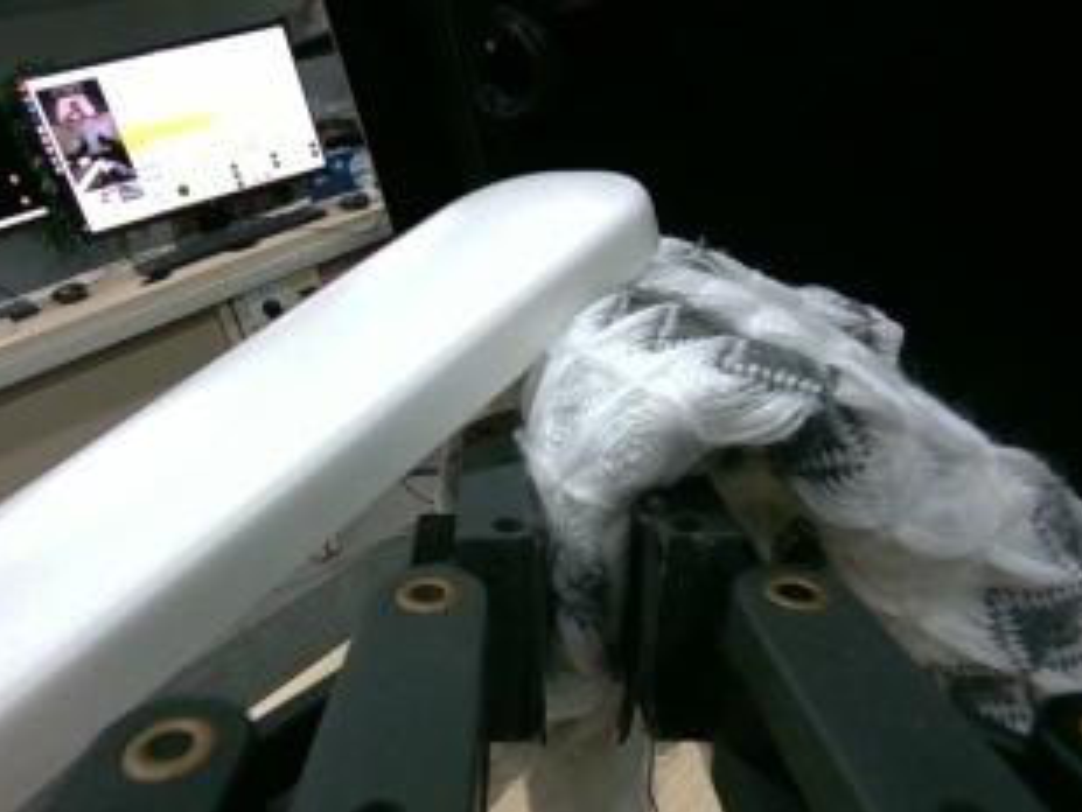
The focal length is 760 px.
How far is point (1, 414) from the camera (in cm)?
136.4
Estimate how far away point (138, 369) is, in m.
1.498
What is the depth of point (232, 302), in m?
1.578
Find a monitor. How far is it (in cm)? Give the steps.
Position in the image: (176, 131)
Opposite edges: (52, 168), (308, 109)
Size in pixels = √((308 - 52)² + (168 - 109)²) = 263 px
True size ≈ 59.2 cm
Distance = focal length × true size / size in pixels = 760 × 59.2 / 263 = 171.1 cm
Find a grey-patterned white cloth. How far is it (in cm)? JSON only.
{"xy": [723, 372], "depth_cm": 8.2}
